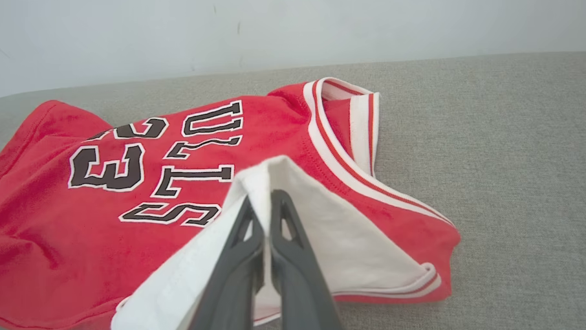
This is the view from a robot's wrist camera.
Prompt: Looking at this photo, would you say the point at [19, 197] is nearer to the camera than the point at [277, 26]? True or false?
Response: true

Prompt: From the point at [19, 197], how far is the point at [23, 99]? [inches]
Response: about 14.3 inches

Prompt: Does the point at [554, 184] lie farther from the camera than the point at [119, 152]? True or false?
Response: false

Prompt: Report the depth value at the point at [23, 99]. [inches]
Response: about 20.0 inches

Prompt: Would you say the point at [32, 176] sits under 20 inches away from the camera? True or false?
Response: true

